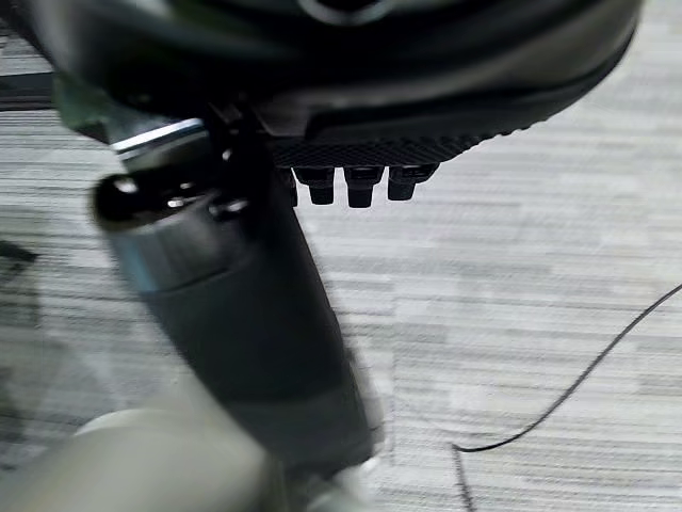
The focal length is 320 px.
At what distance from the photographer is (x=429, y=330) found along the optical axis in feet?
2.03

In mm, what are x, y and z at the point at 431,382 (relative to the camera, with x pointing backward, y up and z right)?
(-596, -217, 168)

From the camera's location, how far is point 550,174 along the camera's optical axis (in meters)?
0.68

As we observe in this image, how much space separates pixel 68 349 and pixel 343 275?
56.3 cm

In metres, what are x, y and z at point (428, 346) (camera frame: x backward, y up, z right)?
(-0.611, -0.154, 0.168)

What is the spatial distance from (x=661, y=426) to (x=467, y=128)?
2.652ft

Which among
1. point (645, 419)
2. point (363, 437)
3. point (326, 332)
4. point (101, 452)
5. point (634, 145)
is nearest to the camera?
point (326, 332)

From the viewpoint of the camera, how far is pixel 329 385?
0.08 meters

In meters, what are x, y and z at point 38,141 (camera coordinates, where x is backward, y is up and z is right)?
(-0.770, 0.296, -0.723)

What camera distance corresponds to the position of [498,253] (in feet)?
2.13

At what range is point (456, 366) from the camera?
1.974 feet

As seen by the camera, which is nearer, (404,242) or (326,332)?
(326,332)

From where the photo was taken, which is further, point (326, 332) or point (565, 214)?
point (565, 214)

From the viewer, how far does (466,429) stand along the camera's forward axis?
1.893 ft

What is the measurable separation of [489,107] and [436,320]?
59.7 cm

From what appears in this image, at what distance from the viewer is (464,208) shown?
2.209ft

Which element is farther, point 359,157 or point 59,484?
point 59,484

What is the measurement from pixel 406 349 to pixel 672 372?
490 millimetres

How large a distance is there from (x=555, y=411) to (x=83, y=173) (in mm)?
1097

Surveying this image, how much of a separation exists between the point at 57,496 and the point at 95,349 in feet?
2.19

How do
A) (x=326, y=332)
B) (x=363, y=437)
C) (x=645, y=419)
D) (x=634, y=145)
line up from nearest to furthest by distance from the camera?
(x=326, y=332) < (x=363, y=437) < (x=645, y=419) < (x=634, y=145)

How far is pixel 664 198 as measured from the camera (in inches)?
25.70

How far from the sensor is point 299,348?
0.219 feet
